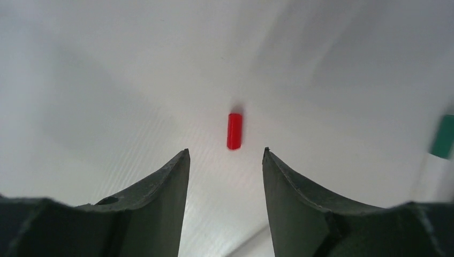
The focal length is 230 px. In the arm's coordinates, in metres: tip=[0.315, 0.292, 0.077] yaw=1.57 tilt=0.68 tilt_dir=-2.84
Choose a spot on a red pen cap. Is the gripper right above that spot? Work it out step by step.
Red pen cap: at (233, 130)
Spot straight below the gripper: (242, 131)
Gap right in the picture ≈ -0.007 m
Gap up in the picture ≈ 0.001 m
Picture right, in the arm's axes = (cos(yaw), sin(yaw)) = (cos(1.57), sin(1.57)) = (0.001, 1.000)
Picture up, in the arm's axes = (-sin(yaw), cos(yaw)) = (-1.000, 0.001)
Move = gap right × picture right + gap up × picture up = -0.007 × (0.001, 1.000) + 0.001 × (-1.000, 0.001) = (-0.001, -0.007) m
Goal = tip + move = (0.315, 0.292) + (-0.001, -0.007) = (0.314, 0.285) m
Distance to move = √((-0.001)² + (-0.007)²) = 0.007 m
Lined up (within 0.02 m)? 0.007 < 0.02, so yes
